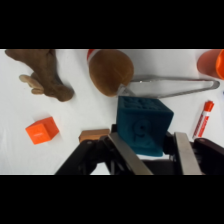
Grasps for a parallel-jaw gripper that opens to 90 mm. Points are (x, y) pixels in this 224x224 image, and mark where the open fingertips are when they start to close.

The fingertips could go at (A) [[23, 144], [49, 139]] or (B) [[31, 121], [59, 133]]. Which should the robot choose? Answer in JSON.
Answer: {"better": "B", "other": "finger_hits_object"}

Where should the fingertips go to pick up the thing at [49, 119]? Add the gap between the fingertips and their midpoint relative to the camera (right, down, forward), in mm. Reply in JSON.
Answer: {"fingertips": [[32, 118], [53, 141]], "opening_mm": 90, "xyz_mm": [-206, 49, 359]}

